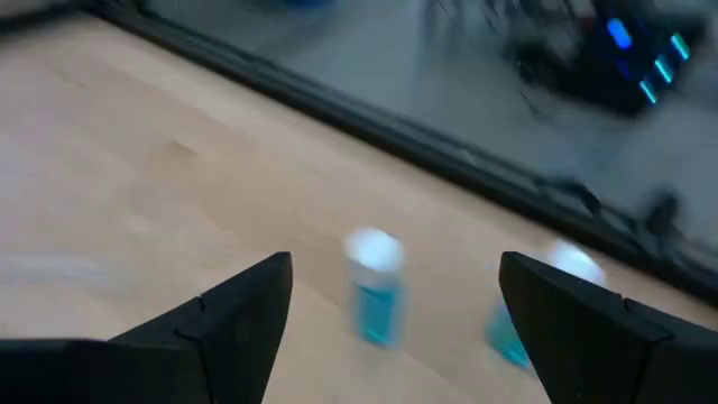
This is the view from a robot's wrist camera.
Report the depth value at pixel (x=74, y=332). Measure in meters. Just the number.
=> 0.231
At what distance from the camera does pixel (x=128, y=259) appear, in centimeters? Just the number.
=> 27.0
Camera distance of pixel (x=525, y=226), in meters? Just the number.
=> 0.304
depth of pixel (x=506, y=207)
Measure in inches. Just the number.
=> 12.5
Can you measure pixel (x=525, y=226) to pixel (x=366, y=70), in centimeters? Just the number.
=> 160.6
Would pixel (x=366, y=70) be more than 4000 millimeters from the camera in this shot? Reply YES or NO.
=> NO
